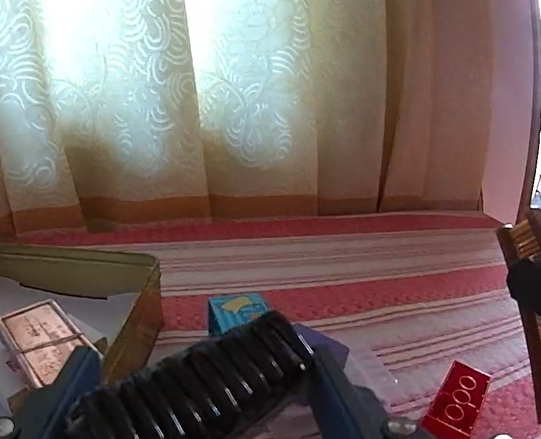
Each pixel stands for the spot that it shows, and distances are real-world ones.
Q1. What's the spatial distance between point [476, 158] and point [52, 91]?
A1. ~0.669m

Q2. 1m: is point [476, 158] farther than that from the camera? Reply YES or NO.
A2. NO

Q3. Find the depth of point [63, 254].
A3. ~0.278m

Q4. Would you say point [234, 49] or point [502, 378] is farther from the camera?
A4. Point [234, 49]

Q5. How far apart are point [187, 136] and point [502, 378] in real space, point to point?
A5. ~0.403m

